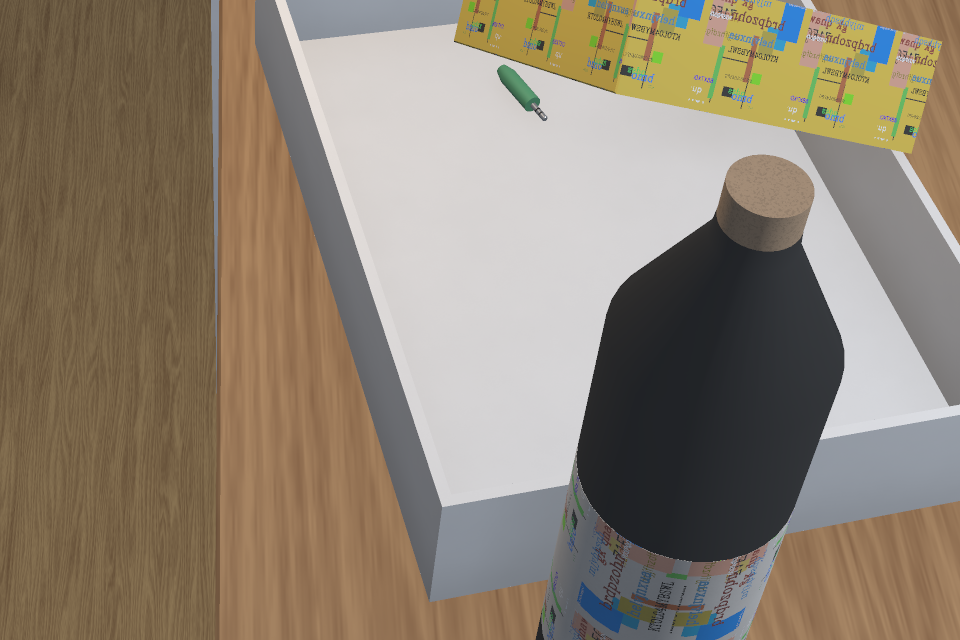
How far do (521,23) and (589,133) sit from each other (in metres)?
0.141

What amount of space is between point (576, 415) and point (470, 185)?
16.9 cm

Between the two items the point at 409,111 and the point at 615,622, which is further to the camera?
the point at 409,111

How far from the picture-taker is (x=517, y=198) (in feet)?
3.451

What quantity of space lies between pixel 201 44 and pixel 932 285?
5.586 feet

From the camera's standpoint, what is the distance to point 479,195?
1.051 m

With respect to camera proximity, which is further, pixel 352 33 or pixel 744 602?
pixel 352 33

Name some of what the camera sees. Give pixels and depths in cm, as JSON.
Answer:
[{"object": "bottle", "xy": [698, 425], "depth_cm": 65.7}]

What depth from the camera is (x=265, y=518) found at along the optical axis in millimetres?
897

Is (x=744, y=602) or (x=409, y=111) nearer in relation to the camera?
(x=744, y=602)

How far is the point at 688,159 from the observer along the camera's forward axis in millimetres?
1086

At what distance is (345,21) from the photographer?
112.1 centimetres

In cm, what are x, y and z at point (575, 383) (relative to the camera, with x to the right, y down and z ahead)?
(4.9, 3.2, 96.7)

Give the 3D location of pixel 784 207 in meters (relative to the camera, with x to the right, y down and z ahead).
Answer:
(0.100, -0.037, 0.621)

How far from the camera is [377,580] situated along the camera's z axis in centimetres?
88.0

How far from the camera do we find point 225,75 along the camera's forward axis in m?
1.101

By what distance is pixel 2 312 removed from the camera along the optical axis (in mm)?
2188

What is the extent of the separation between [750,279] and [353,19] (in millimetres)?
538
